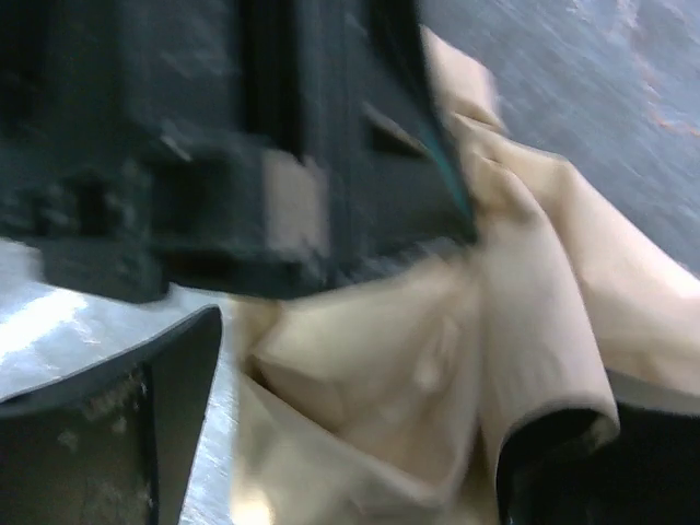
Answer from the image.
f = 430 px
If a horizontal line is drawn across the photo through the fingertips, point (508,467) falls below it.
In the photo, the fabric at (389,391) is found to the right of the gripper.
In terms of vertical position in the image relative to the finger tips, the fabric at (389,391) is further down.
